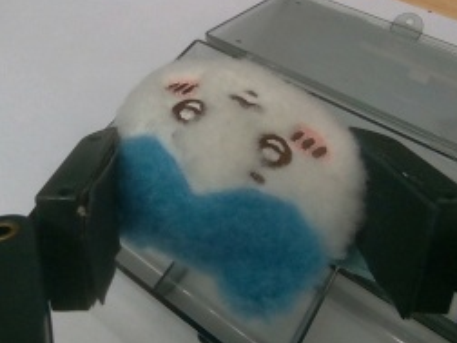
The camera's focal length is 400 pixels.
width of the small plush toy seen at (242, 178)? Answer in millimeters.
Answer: 55 mm
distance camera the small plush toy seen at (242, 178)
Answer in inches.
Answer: 2.7 in
